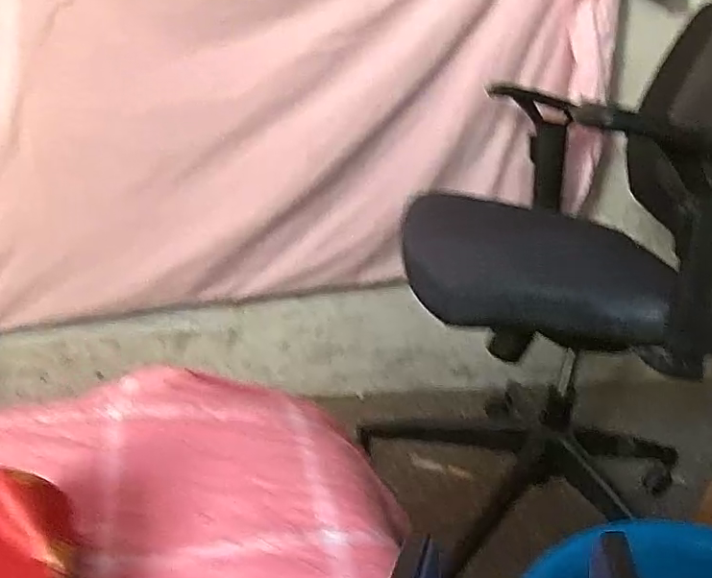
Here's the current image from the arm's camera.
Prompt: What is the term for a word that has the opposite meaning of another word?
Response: Such a word is called an antonym.

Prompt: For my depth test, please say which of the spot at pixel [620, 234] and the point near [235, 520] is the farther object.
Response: the spot at pixel [620, 234]

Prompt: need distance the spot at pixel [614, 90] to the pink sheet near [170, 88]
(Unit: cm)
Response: 89.3 cm

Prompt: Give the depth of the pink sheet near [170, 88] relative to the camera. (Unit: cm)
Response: 99.4 cm

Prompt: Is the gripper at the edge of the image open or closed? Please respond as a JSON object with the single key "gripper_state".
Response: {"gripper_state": "open"}

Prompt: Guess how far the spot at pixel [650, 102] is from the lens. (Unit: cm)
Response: 90.0 cm

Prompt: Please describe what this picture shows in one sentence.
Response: The picture shows a black office chair on a brown floor beside a wall hung with pink fabric, with a pink cloth marked by white lines, a shiny red item and part of a round blue object in the foreground.

